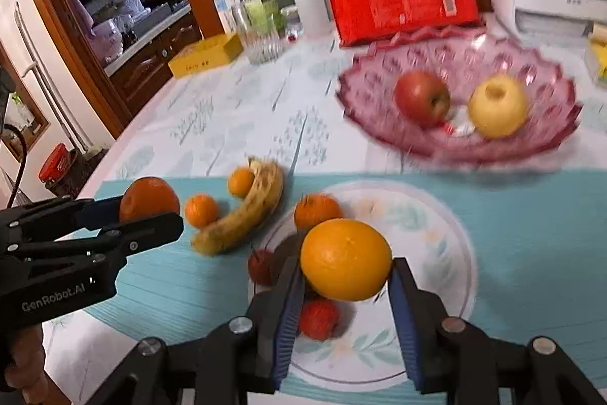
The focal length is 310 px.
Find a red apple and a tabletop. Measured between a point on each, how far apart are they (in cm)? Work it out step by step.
Red apple: at (421, 98), depth ~ 32.4 cm
Tabletop: at (598, 221), depth ~ 23.4 cm
Gap in the image plane ~ 21.5 cm
Depth gap = 32.4 - 23.4 = 9.0 cm
Straight-line distance = sqrt(gap in the image plane**2 + depth gap**2) = sqrt(21.5**2 + 9.0**2) = 23.3 cm
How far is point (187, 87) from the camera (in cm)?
61.7
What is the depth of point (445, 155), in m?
0.238
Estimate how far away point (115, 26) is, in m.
1.123
